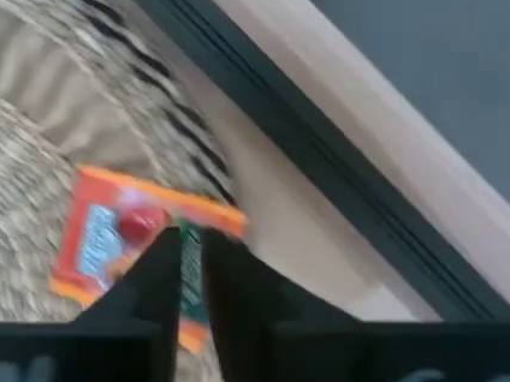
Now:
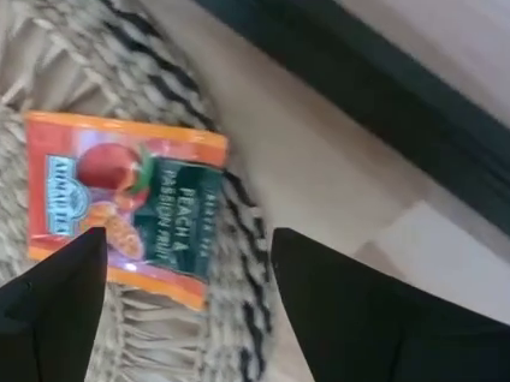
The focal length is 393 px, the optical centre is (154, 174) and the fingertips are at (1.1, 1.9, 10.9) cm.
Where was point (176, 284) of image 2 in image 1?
[187, 331]
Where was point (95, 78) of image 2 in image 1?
[147, 150]
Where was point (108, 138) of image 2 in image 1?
[150, 200]
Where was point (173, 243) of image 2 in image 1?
[190, 295]
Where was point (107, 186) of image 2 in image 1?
[139, 239]
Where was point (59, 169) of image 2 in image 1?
[100, 218]
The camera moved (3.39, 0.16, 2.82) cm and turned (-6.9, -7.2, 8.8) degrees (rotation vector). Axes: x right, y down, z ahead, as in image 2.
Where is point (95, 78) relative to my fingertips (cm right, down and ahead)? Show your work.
Match in image 1: (147, 150)
Lens distortion: small
Corrected for the turn = (147, 150) rotated by (6.9, 7.2, -8.8) degrees = (189, 99)
Shift in x = 189 - 95 = 94 px
Pixels from centre = 189 - 154 = 35 px
Depth = (focal length · move right - pixels from centre · move ahead) / shift = (393 · 3.39 - 35 · 2.82) / 94 = (1332.27 - 98.7) / 94 = 1233.57 / 94 = 13.1 cm
Right of the camera = (x - centre x) · depth / focal length = (95 - 154) · 13.1 / 393 = -2.0 cm
Down from the camera = (y - centre y) · depth / focal length = (78 - 174) · 13.1 / 393 = -3.2 cm
Offset = (right, down, depth) - fingertips = (-2.0, -3.2, 13.1) - (1.1, 1.9, 10.9) = (-3.1, -5.1, 2.2) cm
Between the fingers? no
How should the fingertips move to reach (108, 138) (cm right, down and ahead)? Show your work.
Match in image 1: (150, 200)
Lens distortion: small
Corrected for the turn = (150, 200) rotated by (6.9, 7.2, -8.8) degrees = (200, 149)
Shift in x = 200 - 108 = 92 px
Pixels from centre = 200 - 154 = 46 px
Depth = (focal length · move right - pixels from centre · move ahead) / shift = (393 · 3.39 - 46 · 2.82) / 92 = (1332.27 - 129.72) / 92 = 1202.55 / 92 = 13.1 cm
Right of the camera = (x - centre x) · depth / focal length = (108 - 154) · 13.1 / 393 = -1.5 cm
Down from the camera = (y - centre y) · depth / focal length = (138 - 174) · 13.1 / 393 = -1.2 cm
Offset = (right, down, depth) - fingertips = (-1.5, -1.2, 13.1) - (1.1, 1.9, 10.9) = (-2.6, -3.1, 2.2) cm
Between the fingers? no
